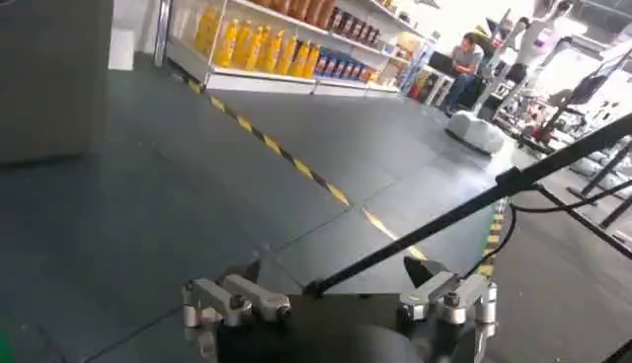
> At which pixel can you see a thin black rod, and how far away, in centimeters? Write 'skip' for anything that's not in the picture.
column 466, row 206, 49 cm
> Give a pixel on a dark floor, and its distance along the optical axis in centimeters. Write 'skip' for anything that's not in the picture.
column 148, row 208, 71 cm
> Between the spot at column 107, row 303 and the spot at column 254, row 105, how far is it? A rough figure will do.
121 cm
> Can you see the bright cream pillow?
Nope
